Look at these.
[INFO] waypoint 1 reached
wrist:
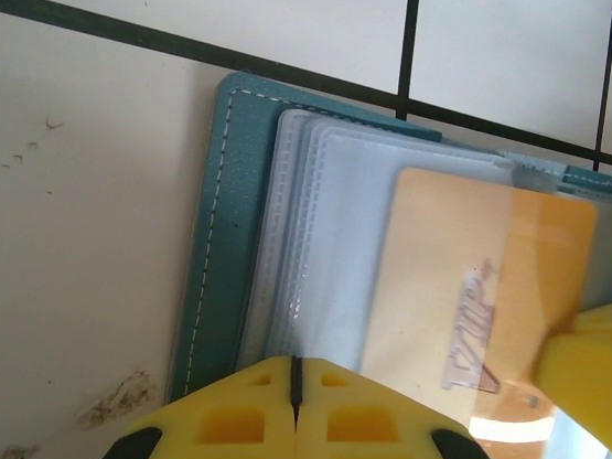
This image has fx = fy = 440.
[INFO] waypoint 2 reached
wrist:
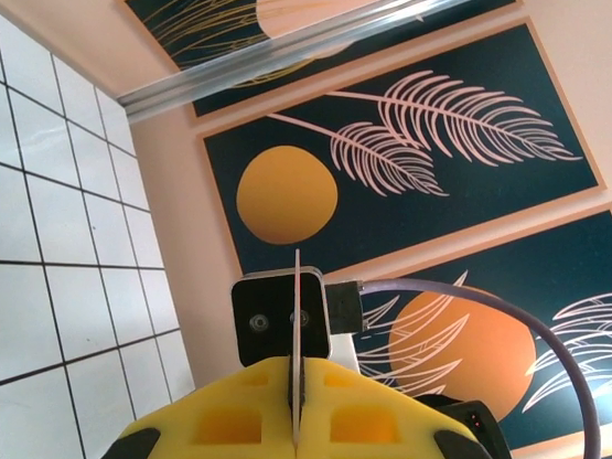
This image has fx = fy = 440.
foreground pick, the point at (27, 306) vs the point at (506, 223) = the point at (27, 306)
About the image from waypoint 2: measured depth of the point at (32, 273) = 403mm
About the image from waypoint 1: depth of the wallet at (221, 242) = 88mm
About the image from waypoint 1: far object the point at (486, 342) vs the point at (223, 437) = the point at (486, 342)
